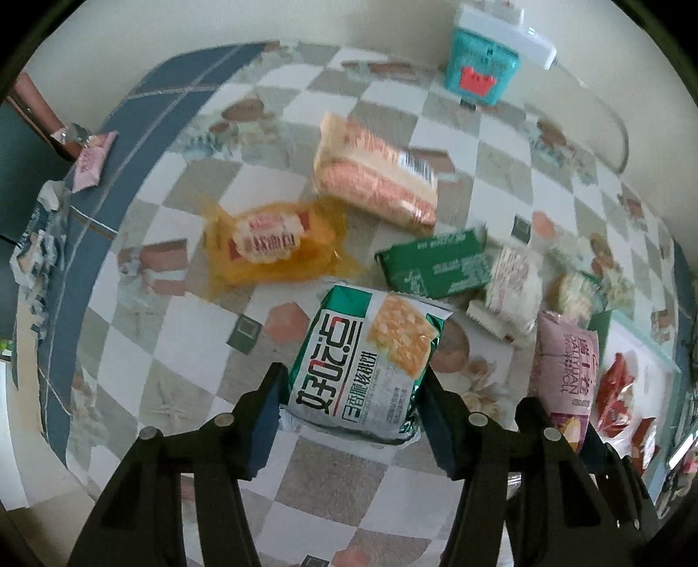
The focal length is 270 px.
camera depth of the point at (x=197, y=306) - 19 cm
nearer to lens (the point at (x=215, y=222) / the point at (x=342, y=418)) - the point at (x=342, y=418)
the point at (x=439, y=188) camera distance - 21 cm
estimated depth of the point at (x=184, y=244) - 20 cm
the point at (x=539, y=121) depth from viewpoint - 24 cm
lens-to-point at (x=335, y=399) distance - 10 cm
